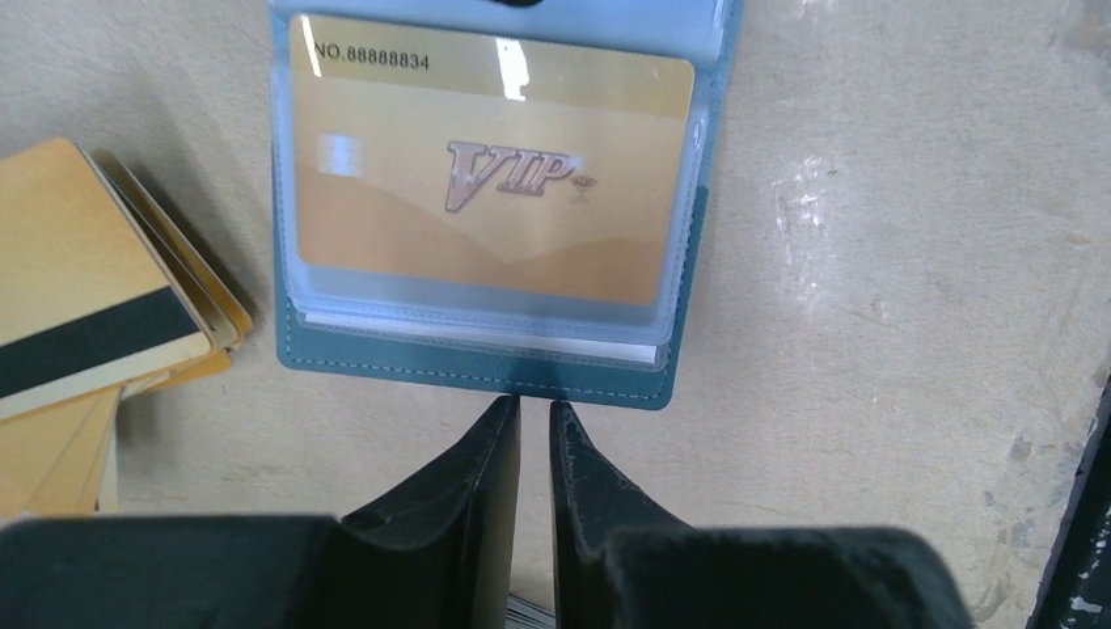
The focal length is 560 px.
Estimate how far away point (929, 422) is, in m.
0.167
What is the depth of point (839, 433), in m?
0.170
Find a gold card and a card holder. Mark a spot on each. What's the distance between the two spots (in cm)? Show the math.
Gold card: pixel (488, 144), depth ~ 12.2 cm
Card holder: pixel (569, 333), depth ~ 13.8 cm
Difference in the image plane ~ 4.5 cm
Depth difference = 13.8 - 12.2 = 1.6 cm
Straight-line distance = sqrt(difference in the image plane**2 + depth difference**2) = sqrt(4.5**2 + 1.6**2) = 4.8 cm
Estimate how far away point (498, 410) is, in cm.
13.1
